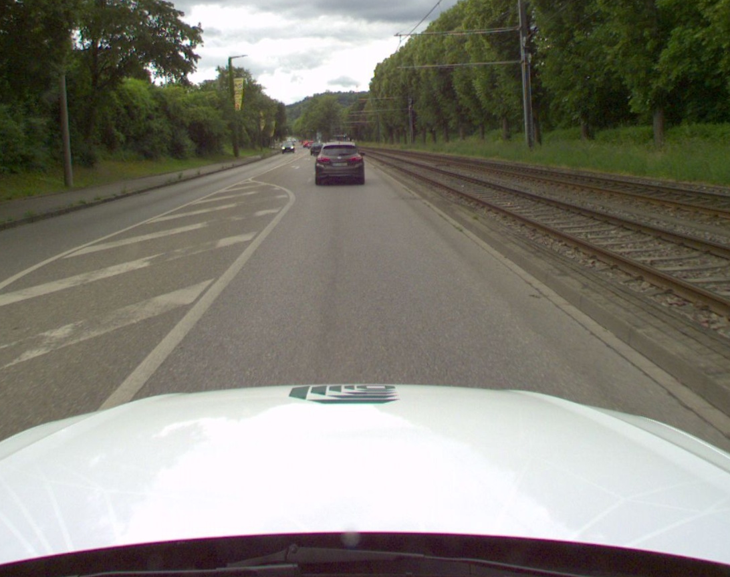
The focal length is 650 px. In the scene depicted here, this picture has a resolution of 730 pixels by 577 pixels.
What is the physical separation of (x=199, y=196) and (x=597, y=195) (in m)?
11.4

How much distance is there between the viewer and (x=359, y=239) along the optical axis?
1024 cm

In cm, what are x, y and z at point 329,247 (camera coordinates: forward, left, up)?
(941, 52, 60)

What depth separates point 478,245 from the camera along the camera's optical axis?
31.1 ft

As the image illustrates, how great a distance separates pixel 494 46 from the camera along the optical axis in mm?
41328

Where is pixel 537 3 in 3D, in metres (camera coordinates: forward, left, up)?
(33.42, -9.48, 15.16)

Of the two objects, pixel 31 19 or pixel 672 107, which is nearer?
pixel 31 19

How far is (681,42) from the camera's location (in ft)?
78.1

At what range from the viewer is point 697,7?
74.4ft

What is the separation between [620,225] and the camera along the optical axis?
11418 millimetres

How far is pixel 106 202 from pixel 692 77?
21.9 m

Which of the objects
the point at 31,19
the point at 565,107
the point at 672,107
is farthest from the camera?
the point at 565,107

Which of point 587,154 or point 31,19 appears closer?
point 31,19

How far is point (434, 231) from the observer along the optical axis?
10893 mm

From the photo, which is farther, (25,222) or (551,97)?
(551,97)

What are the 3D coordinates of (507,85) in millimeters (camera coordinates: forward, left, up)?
(41726, -9486, 13137)

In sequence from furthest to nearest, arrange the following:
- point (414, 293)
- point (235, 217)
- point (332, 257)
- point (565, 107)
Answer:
point (565, 107), point (235, 217), point (332, 257), point (414, 293)

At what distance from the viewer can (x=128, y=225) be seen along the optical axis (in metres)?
12.8

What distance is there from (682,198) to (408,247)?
926 centimetres

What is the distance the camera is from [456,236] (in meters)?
10.3

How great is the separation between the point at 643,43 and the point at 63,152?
25.5 meters

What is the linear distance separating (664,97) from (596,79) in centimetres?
598

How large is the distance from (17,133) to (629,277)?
2246cm
